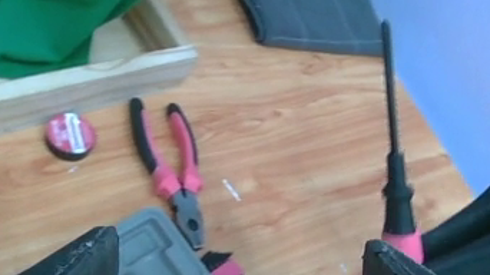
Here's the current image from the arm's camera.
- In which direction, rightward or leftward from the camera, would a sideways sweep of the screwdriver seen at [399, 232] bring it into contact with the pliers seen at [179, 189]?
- leftward
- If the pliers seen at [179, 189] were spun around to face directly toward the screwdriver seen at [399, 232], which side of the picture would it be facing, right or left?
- right
